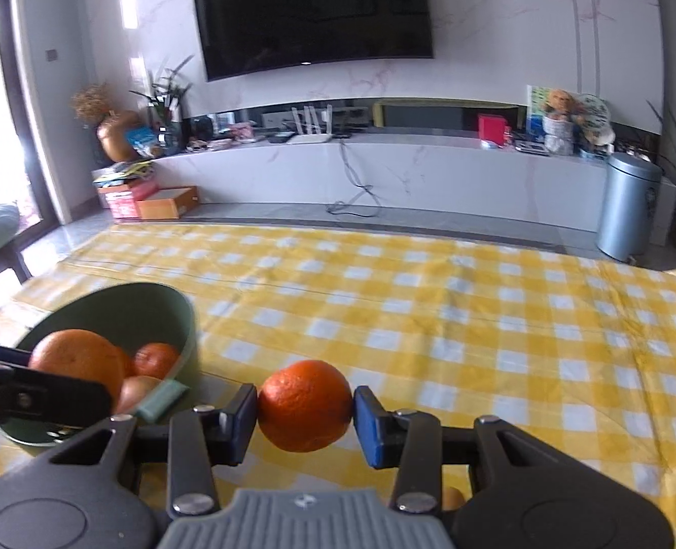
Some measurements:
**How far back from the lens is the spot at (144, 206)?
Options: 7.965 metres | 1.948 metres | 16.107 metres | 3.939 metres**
1.948 metres

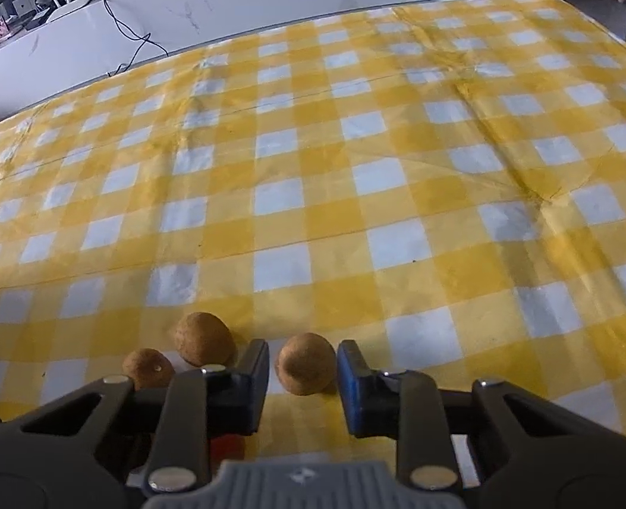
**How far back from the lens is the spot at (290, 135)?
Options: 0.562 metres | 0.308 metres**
0.308 metres

